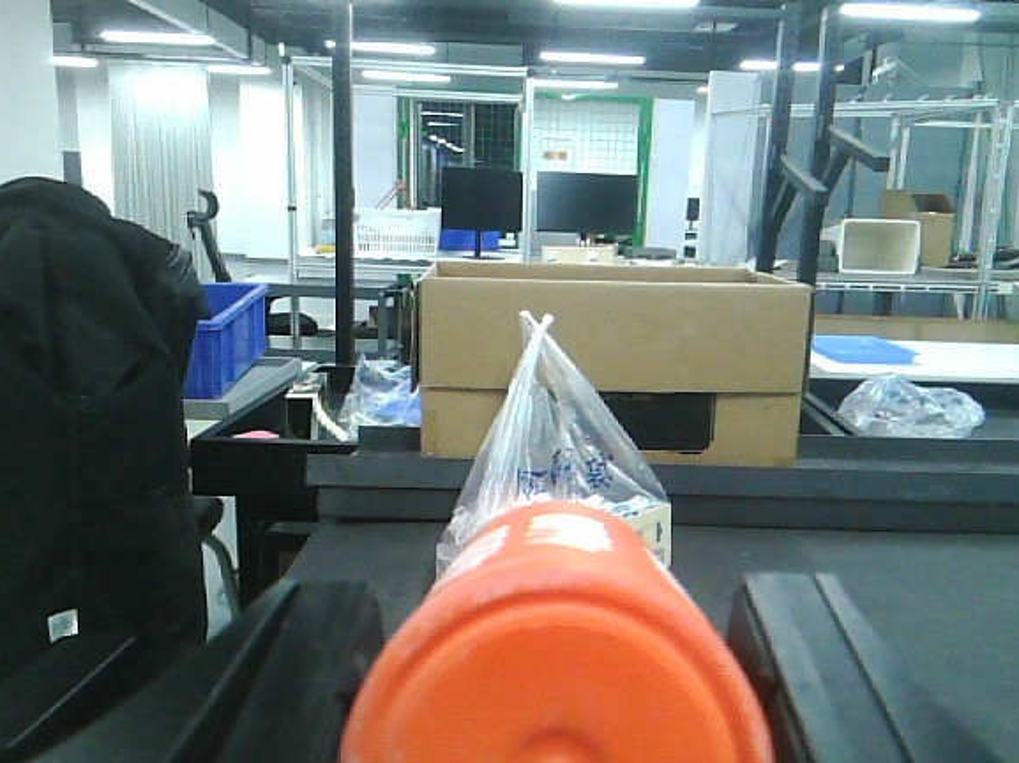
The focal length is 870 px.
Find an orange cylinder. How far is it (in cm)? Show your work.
Pixel: (555, 705)
Edge pixels: (369, 675), (742, 675)
Size in pixels = 742 − 369 = 373 px
Real size ≈ 3.5 cm
Depth = focal length × real size ÷ size in pixels = 870 × 3.5 ÷ 373 = 8.2 cm
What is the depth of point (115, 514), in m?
0.98
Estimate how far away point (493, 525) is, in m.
0.12
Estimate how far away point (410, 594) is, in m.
0.82
